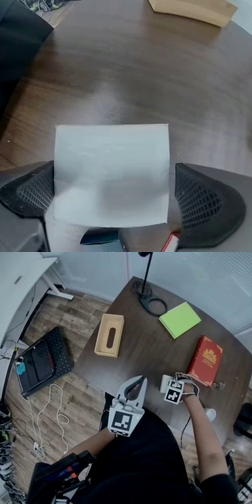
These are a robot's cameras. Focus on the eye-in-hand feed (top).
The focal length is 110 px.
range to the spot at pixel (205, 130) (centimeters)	15.4
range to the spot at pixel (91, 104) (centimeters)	14.6
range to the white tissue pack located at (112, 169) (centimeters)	8.2
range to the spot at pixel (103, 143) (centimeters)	8.3
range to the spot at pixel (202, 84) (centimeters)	16.5
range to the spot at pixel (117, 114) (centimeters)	14.7
